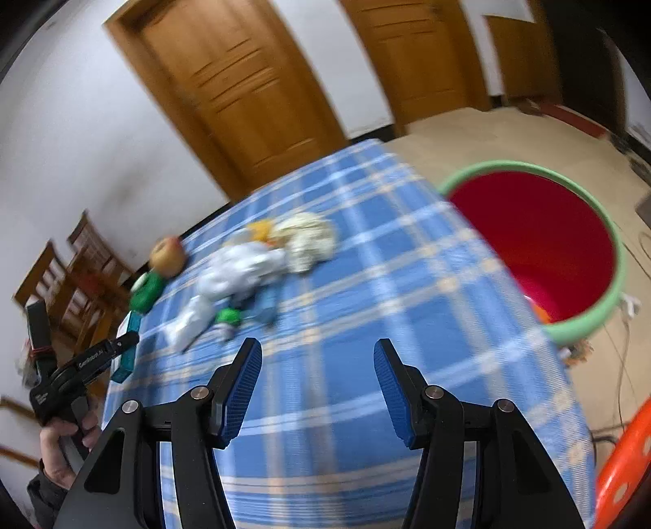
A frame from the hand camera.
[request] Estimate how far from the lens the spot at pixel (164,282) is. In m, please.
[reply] 0.382 metres.
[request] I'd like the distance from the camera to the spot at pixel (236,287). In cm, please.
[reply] 22.6 centimetres.
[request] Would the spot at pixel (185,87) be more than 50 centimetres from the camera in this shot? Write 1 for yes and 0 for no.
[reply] 1
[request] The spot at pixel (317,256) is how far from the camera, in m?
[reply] 0.236 metres.
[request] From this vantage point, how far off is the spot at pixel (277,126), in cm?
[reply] 162.4 centimetres.
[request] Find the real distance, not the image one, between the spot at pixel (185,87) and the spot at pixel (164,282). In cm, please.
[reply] 183.6 centimetres.
